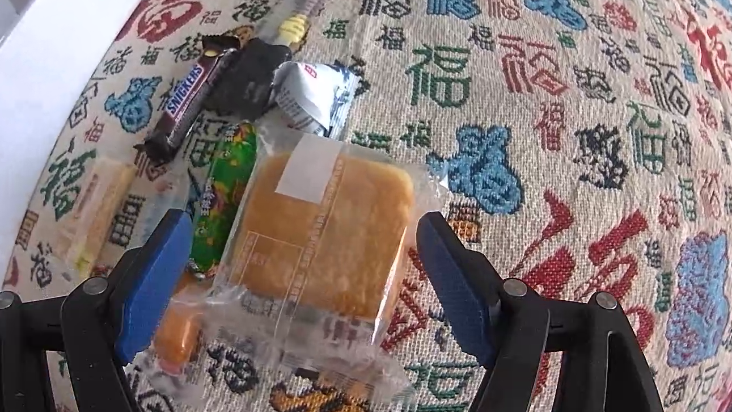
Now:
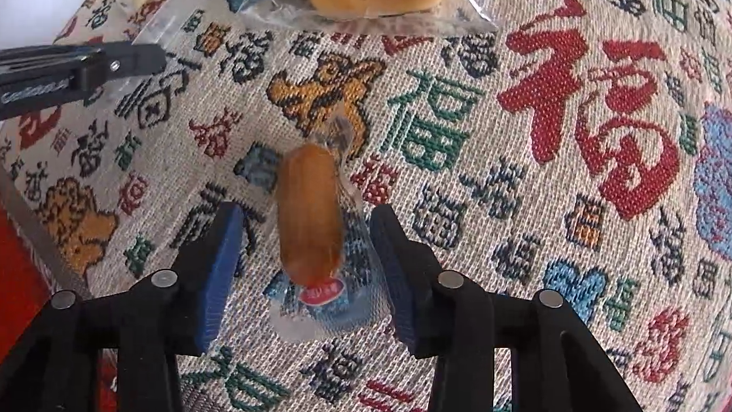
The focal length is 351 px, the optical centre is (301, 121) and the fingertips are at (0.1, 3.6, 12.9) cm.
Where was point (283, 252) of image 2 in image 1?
out of view
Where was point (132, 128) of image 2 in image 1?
out of view
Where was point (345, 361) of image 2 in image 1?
out of view
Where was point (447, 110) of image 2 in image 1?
[446, 390]
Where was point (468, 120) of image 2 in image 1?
[465, 392]
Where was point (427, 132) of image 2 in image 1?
out of view
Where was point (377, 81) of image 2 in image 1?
[378, 382]
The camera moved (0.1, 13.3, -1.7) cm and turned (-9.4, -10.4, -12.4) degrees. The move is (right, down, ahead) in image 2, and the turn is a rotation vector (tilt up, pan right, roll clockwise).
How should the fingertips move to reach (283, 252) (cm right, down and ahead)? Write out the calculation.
In image 1: out of view, so can't triangulate
Depth ≈ 13.1 cm
Right of the camera ≈ -0.7 cm
Down from the camera ≈ 5.1 cm
Offset = (right, down, depth) - fingertips = (-0.7, 5.1, 13.1) - (0.1, 3.6, 12.9) = (-0.8, 1.5, 0.2) cm
Between the fingers? maybe
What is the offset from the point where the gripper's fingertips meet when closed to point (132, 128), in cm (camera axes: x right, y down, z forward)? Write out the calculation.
In image 1: out of view, so can't triangulate
Depth ≈ 19.9 cm
Right of the camera ≈ -10.4 cm
Down from the camera ≈ 0.4 cm
Offset = (right, down, depth) - fingertips = (-10.4, 0.4, 19.9) - (0.1, 3.6, 12.9) = (-10.5, -3.2, 7.0) cm
Between the fingers? no
